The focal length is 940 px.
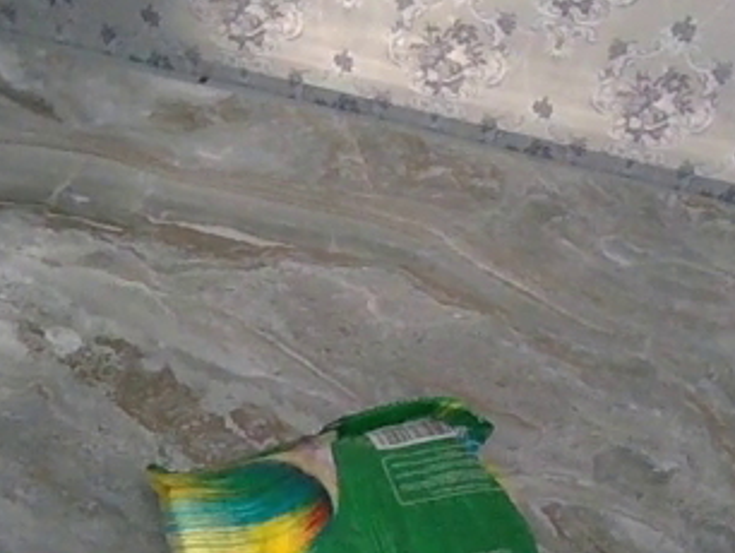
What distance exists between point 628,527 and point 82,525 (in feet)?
0.676

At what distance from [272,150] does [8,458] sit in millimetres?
213

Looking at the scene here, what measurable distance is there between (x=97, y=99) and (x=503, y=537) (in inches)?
12.88

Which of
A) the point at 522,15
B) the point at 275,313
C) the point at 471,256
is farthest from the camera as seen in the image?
the point at 522,15

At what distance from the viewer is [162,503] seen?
33.3 centimetres

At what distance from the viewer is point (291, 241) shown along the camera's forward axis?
452mm

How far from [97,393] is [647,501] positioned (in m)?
0.225

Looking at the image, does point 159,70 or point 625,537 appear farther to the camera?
point 159,70

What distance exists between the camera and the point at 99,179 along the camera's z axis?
46.8 centimetres

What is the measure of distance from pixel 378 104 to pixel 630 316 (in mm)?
197

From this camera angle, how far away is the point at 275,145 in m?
0.500

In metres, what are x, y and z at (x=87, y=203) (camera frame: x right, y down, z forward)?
(-0.135, -0.035, 0.455)

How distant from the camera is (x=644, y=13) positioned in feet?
1.555

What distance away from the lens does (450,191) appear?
0.490 m

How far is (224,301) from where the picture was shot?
1.384 ft

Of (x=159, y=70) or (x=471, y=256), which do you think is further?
(x=159, y=70)

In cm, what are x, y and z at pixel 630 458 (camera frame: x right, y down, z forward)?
(10.9, 7.5, 38.5)

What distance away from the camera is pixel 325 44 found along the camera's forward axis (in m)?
0.529

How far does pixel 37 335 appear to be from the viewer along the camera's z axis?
0.397 metres

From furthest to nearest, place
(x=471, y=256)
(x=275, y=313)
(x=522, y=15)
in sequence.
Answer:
(x=522, y=15), (x=471, y=256), (x=275, y=313)

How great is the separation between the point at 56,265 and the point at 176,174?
3.19 inches

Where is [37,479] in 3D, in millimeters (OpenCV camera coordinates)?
(-123, 76, 351)

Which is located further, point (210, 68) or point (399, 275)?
point (210, 68)
